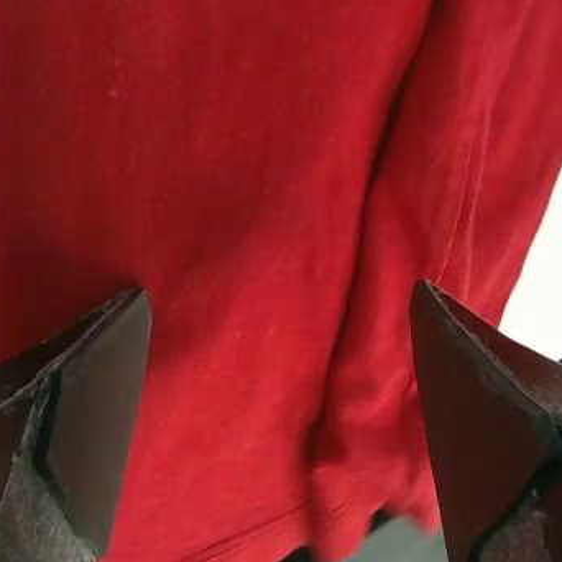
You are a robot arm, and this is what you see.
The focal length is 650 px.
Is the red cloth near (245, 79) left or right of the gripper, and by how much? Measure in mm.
7 to the left

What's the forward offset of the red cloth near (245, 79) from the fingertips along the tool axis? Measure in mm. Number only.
38

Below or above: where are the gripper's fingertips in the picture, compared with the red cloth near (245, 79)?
below

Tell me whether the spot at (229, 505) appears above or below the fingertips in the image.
below

